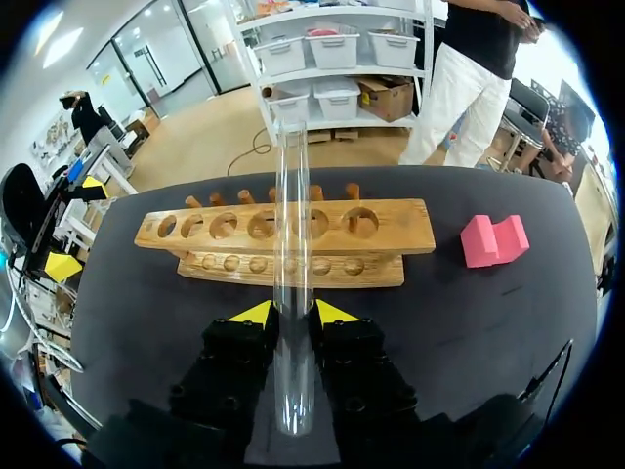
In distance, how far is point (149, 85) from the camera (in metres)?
2.632

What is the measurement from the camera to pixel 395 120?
4.059ft

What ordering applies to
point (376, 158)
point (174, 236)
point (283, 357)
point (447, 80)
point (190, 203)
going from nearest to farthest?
point (283, 357) < point (174, 236) < point (190, 203) < point (447, 80) < point (376, 158)

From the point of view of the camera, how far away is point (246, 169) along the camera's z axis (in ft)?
4.935

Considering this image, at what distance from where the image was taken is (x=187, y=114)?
259.2cm

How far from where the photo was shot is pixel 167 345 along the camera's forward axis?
17.4cm

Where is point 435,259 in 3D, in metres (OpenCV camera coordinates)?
(0.136, 0.032, 0.174)

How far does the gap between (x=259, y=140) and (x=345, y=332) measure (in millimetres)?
1821

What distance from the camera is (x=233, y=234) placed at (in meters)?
0.131

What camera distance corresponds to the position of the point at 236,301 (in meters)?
0.193

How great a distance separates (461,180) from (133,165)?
344.2cm

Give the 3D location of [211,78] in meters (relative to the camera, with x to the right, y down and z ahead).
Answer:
(-1.394, -2.355, 2.414)

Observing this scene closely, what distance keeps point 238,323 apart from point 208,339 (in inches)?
0.62

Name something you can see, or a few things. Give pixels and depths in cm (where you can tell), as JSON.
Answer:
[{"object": "pink block", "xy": [493, 241]}, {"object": "wooden rack", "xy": [391, 227], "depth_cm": 11.1}, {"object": "test tube", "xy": [293, 244], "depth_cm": 9.5}, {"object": "dark tabletop", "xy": [146, 323], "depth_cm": 19.0}]

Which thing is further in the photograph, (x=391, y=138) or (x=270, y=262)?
(x=391, y=138)

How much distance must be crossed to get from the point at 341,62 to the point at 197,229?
1256 mm

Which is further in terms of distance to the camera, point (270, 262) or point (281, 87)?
point (281, 87)

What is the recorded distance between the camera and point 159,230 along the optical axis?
15.2cm
